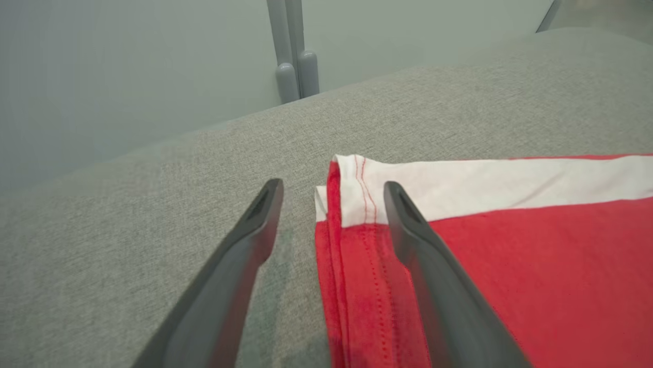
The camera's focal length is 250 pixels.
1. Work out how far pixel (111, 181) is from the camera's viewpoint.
Somewhere near 6.0 in.
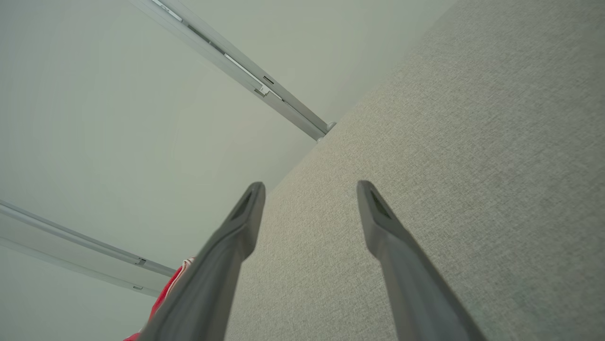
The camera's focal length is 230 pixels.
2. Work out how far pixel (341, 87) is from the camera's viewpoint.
Somewhere near 28.0 in.
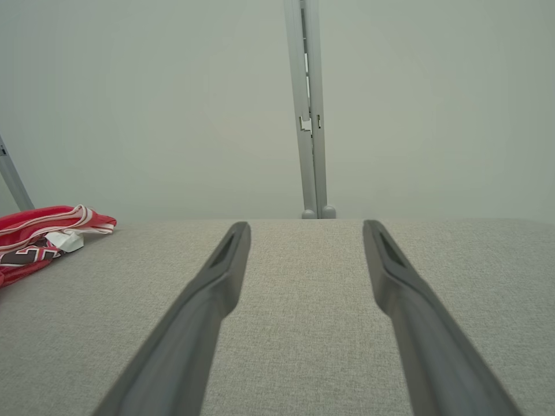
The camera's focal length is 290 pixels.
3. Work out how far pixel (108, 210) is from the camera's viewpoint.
Somewhere near 36.6 in.
